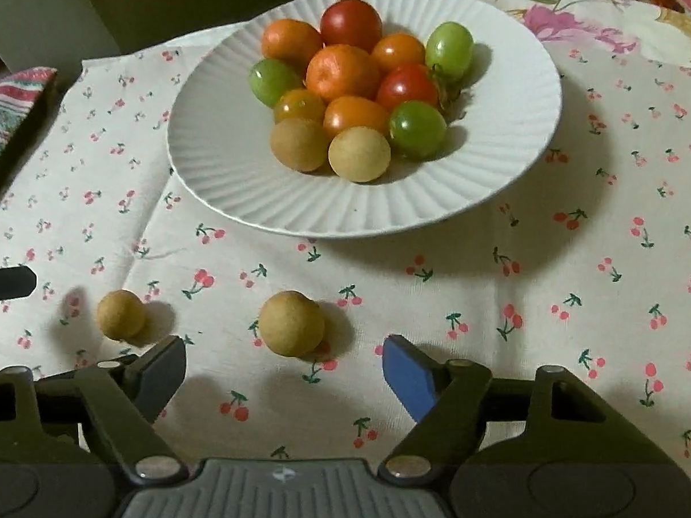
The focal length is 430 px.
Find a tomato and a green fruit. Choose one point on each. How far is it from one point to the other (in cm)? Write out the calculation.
Tomato: pixel (404, 84), depth ≈ 19.6 cm
Green fruit: pixel (271, 79), depth ≈ 22.5 cm
Gap in the image plane ≈ 6.8 cm
Depth gap = 22.5 − 19.6 = 2.9 cm
Straight-line distance = √(gap in the image plane² + depth gap²) = √(6.8² + 2.9²) = 7.4 cm
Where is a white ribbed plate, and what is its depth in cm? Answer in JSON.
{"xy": [220, 128], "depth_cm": 23.0}
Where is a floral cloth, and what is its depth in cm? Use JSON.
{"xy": [604, 266], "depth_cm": 15.4}
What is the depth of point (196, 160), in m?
0.21
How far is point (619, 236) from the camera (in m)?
0.16
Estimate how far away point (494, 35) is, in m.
0.20
